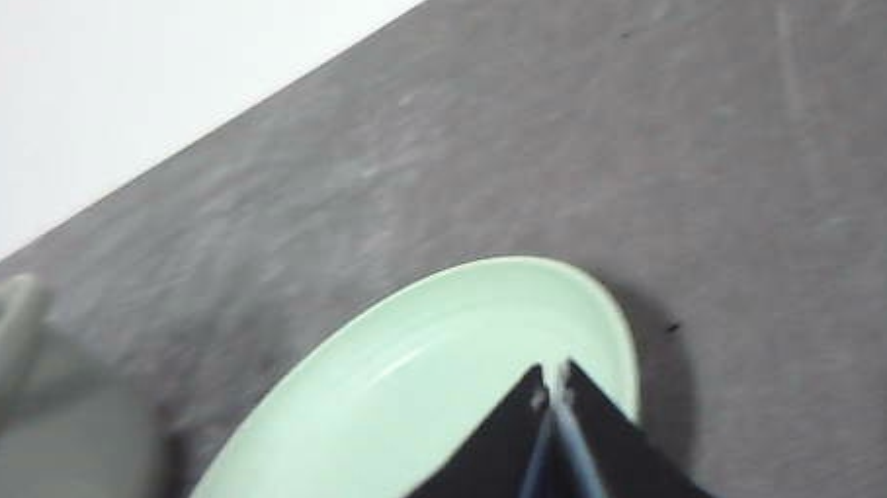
Teleop question: on the wrist feed, do I drive up or down to aim at the pale-green plate at [405, 416]?
Answer:
down
How far forward until the jaws are level with the pale-green plate at [405, 416], in centimetres? Digits only.
Answer:
18.3
